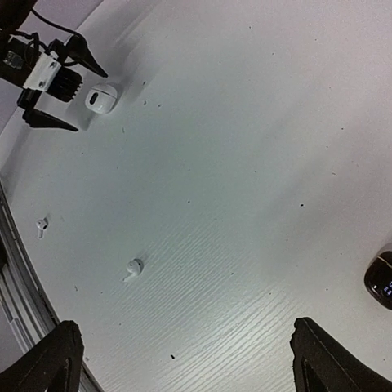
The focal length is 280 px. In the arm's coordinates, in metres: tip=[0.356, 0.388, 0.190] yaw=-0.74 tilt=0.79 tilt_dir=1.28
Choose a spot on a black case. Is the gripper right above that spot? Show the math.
Black case: pixel (391, 283)
Where the gripper would land: (264, 289)
Offset right in the image ≈ 0.123 m
Offset up in the image ≈ -0.003 m
Image right, in the arm's axes = (cos(yaw), sin(yaw)) = (cos(-0.74), sin(-0.74)) = (0.738, -0.674)
Image up, in the arm's axes = (-sin(yaw), cos(yaw)) = (0.674, 0.738)
Move = offset right * image right + offset up * image up = 0.123 * (0.738, -0.674) + (-0.003) * (0.674, 0.738) = (0.089, -0.085) m
Target = tip + move = (0.356, 0.388) + (0.089, -0.085) = (0.445, 0.303) m
Length of the move = sqrt(0.089^2 + (-0.085)^2) = 0.123 m
Lined up (within 0.02 m)? 0.123 >= 0.02, so no
